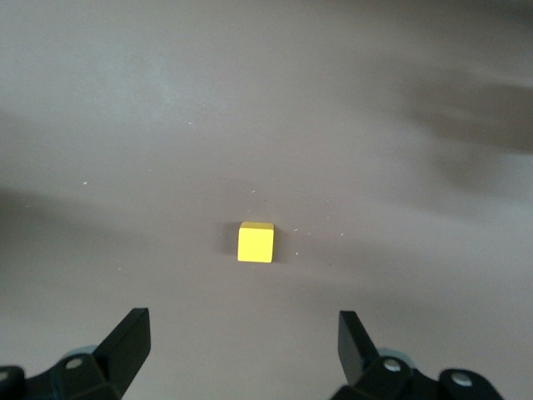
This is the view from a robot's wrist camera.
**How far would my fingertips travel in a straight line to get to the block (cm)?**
Around 29.8 centimeters to the block.

